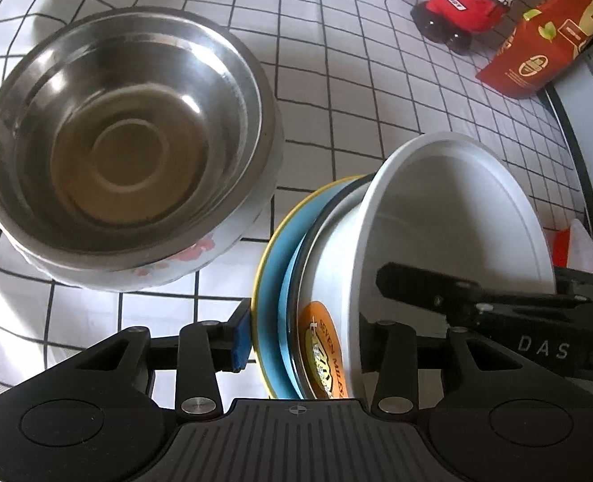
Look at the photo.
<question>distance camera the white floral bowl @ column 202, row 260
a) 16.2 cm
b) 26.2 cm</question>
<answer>a</answer>
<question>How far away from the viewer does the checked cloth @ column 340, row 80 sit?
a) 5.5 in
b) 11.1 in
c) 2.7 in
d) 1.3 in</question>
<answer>b</answer>
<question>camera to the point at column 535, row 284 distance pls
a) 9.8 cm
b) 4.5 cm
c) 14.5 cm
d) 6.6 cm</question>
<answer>c</answer>
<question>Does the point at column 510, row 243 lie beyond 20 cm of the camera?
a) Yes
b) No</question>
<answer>b</answer>
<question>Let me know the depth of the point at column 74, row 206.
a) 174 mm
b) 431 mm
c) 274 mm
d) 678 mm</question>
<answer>a</answer>
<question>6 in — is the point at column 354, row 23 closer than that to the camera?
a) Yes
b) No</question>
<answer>b</answer>
